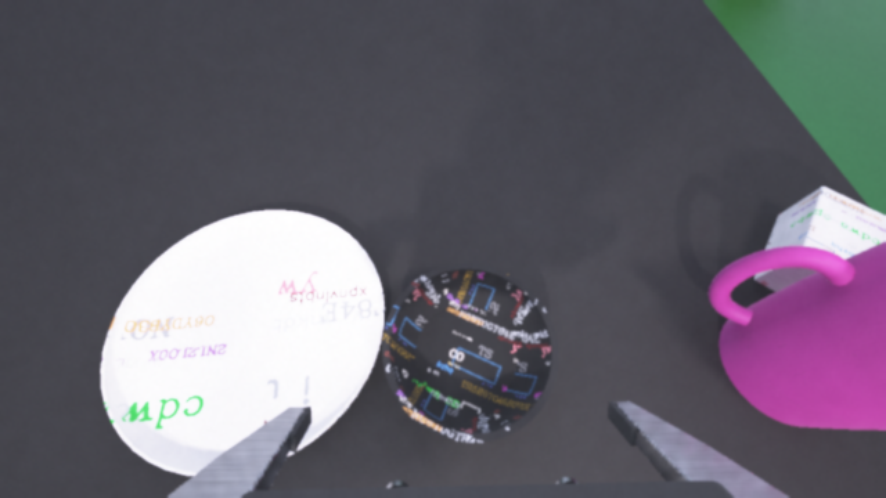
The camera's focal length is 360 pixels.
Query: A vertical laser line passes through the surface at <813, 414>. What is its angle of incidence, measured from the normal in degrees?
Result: 86 deg
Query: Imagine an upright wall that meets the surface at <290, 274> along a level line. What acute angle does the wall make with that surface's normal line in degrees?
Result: 0 deg
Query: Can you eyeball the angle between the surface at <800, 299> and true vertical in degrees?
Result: 2 deg
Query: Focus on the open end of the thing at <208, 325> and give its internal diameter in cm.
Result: 15 centimeters
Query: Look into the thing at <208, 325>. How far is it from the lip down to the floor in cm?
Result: 1 centimeter
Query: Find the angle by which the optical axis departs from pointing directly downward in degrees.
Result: 29 deg
